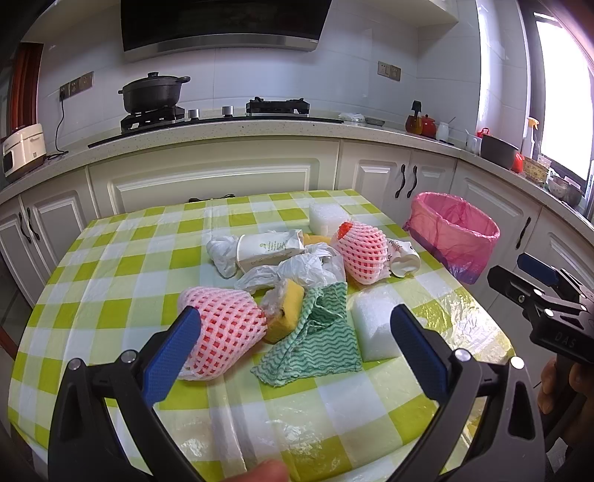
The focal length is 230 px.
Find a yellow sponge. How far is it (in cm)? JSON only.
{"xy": [283, 322], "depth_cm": 21.5}
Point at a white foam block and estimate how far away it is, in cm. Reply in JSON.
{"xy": [370, 310], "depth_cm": 25.2}
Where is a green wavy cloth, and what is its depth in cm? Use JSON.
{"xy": [320, 347], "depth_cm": 24.1}
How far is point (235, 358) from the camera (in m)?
0.196
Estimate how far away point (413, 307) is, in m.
0.297
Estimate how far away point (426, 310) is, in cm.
29.1
